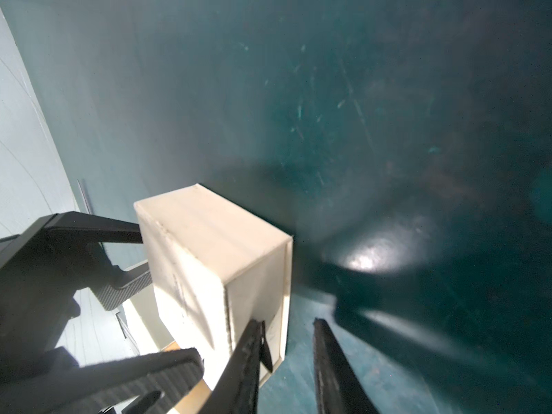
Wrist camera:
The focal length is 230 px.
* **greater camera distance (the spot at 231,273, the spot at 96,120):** The spot at 96,120.
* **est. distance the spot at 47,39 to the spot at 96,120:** 16.2 centimeters.
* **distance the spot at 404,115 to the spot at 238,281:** 7.1 centimeters.
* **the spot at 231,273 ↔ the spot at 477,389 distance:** 8.2 centimeters.
